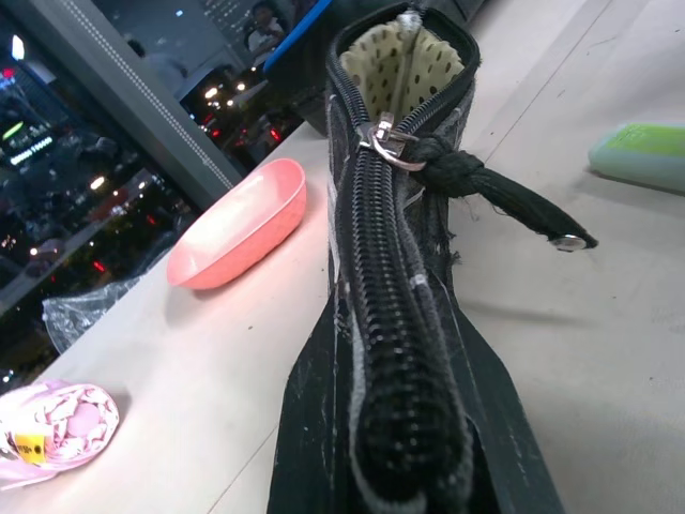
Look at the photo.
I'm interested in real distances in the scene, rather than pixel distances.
A straight line from point (249, 472) to point (468, 348) would be 0.15 m long.
Seen from the camera, point (396, 272) lies at a depth of 0.06 m.
From the viewpoint of this photo, point (249, 472) is 0.18 m away.
